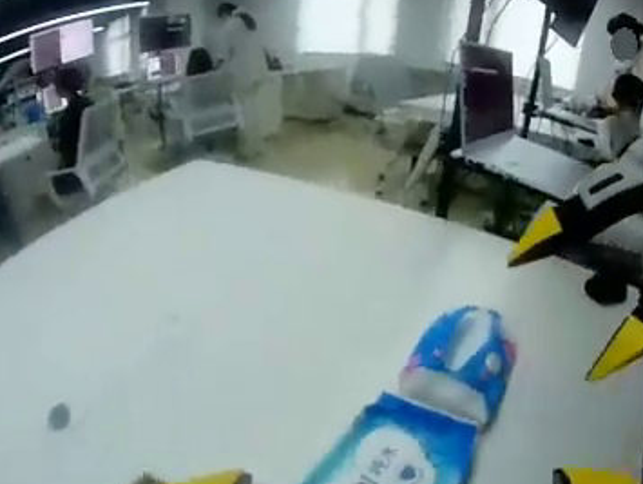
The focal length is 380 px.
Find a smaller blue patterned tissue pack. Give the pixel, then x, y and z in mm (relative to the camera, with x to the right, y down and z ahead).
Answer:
(460,363), at (133, 116, 338)

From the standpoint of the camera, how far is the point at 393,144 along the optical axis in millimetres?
2532

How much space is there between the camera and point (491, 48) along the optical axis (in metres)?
0.759

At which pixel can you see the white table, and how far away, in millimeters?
(172, 309), 515 millimeters

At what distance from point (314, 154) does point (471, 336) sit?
133.45 inches

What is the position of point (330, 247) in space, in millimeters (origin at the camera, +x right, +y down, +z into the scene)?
(15, 9, 640)

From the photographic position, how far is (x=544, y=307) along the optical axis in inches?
19.08

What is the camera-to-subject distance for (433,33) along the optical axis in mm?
3999

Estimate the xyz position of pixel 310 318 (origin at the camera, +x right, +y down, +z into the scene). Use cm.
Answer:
(-1.5, 9.7, 48.8)

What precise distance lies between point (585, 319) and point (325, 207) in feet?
1.733

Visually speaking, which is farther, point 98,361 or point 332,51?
point 332,51

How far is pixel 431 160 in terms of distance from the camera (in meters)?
2.231

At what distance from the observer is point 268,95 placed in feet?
12.256

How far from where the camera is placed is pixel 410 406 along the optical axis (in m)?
0.317

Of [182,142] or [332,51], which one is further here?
[332,51]

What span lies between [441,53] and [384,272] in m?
4.338

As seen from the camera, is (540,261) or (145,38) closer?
(540,261)

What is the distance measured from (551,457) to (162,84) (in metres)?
3.893

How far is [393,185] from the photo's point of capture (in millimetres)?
2912
